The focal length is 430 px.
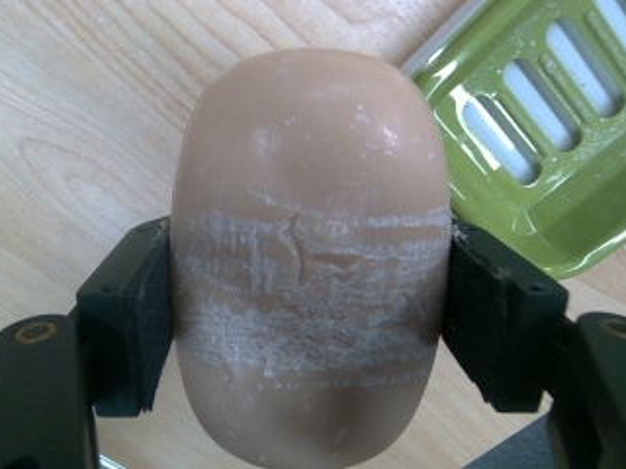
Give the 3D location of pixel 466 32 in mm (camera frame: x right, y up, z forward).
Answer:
(48, 64, 137)

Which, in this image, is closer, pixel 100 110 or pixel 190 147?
pixel 190 147

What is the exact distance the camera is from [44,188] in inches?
6.53

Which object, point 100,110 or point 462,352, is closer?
point 462,352

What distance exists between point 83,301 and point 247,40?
4.66 inches

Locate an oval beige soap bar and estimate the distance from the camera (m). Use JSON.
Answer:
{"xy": [310, 258], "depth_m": 0.074}

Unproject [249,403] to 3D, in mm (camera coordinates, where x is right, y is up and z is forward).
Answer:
(-12, -33, 81)

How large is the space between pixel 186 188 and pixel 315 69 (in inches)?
1.24

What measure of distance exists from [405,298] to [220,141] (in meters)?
0.044

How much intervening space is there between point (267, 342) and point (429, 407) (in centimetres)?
17.8

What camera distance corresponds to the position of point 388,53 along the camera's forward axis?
0.156m

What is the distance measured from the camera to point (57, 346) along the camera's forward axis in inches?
2.38

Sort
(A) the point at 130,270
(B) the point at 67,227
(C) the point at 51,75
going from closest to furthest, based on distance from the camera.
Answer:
(A) the point at 130,270 < (C) the point at 51,75 < (B) the point at 67,227

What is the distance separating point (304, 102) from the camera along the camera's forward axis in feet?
0.236

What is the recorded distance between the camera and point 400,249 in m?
0.077

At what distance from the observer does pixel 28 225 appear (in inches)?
6.76

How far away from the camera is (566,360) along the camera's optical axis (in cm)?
7.1

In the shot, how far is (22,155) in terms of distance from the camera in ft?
0.525
